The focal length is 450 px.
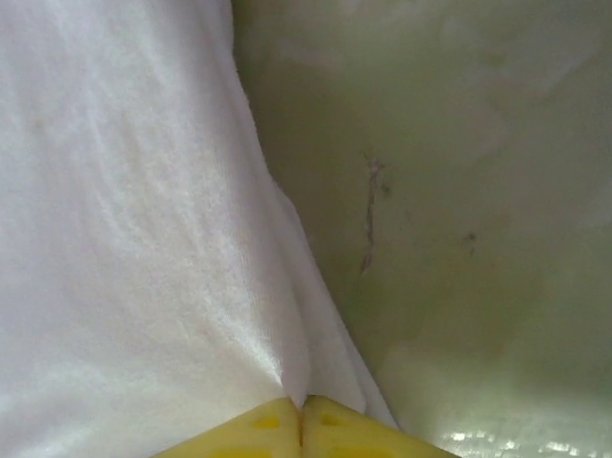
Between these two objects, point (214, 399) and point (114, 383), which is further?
point (114, 383)

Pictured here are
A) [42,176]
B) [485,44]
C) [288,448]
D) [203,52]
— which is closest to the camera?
[288,448]

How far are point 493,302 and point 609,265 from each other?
0.87 inches

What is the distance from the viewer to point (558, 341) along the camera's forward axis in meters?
0.089

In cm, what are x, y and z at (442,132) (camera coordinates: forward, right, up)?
(9.6, 2.9, 2.0)

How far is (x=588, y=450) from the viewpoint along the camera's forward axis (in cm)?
8.9

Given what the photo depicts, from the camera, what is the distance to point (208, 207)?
12.1 centimetres

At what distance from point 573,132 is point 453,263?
34mm

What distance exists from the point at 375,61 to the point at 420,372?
2.89 inches

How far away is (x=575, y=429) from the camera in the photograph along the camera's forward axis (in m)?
0.090

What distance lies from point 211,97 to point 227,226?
0.033 m

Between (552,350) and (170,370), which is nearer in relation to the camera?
(552,350)

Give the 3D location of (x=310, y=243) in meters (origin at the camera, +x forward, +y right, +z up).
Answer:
(0.120, 0.001, -0.004)

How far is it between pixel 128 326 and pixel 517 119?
13.2cm

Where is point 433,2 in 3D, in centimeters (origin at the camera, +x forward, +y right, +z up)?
(9.3, 2.6, 4.6)

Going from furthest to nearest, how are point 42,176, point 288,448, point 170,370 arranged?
point 42,176, point 170,370, point 288,448

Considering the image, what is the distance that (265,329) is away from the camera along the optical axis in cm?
10.9

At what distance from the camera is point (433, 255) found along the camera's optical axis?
0.101 m

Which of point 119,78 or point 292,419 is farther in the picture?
point 119,78

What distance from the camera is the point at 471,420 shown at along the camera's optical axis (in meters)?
0.102

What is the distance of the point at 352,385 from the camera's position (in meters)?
0.109

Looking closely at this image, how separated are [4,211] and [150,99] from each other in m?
0.100

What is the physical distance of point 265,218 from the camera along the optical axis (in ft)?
0.371
